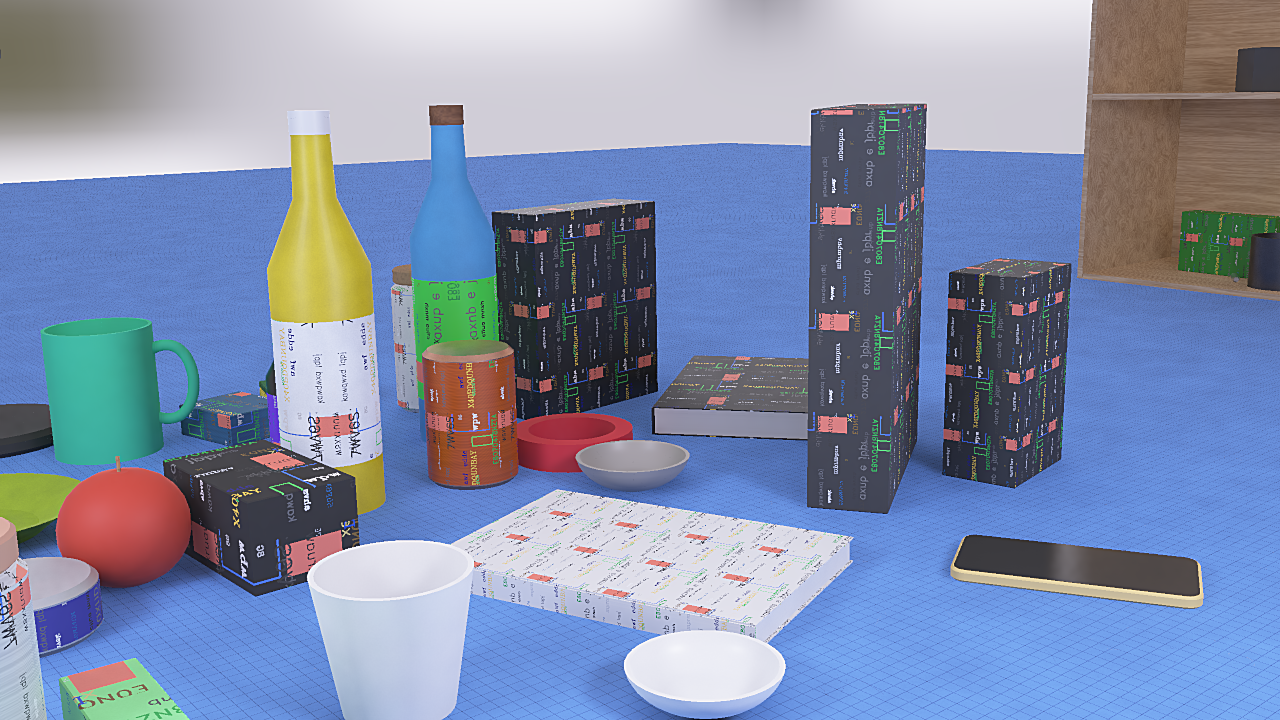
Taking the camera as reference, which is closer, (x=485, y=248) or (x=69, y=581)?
(x=69, y=581)

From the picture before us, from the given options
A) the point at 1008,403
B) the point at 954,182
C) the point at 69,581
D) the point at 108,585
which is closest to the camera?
the point at 69,581

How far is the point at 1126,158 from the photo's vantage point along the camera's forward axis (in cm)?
208.1

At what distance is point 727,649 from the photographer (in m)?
0.695

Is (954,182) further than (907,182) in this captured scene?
Yes

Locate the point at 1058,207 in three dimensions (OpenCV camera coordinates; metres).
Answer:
(1.050, -0.383, 3.197)

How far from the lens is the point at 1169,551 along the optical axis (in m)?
0.863

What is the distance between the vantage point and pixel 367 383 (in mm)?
958

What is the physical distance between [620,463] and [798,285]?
1.031m

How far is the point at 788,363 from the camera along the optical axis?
134.2cm

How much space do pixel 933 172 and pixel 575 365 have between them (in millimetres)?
3511

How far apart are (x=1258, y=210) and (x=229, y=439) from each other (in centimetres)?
170.5

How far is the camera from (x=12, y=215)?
137.22 inches

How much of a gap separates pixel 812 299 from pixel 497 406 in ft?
0.873

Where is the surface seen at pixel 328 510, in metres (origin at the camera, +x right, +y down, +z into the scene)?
(-0.205, 0.099, 0.838)

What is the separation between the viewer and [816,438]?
3.121ft

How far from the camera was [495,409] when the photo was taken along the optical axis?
1013 millimetres
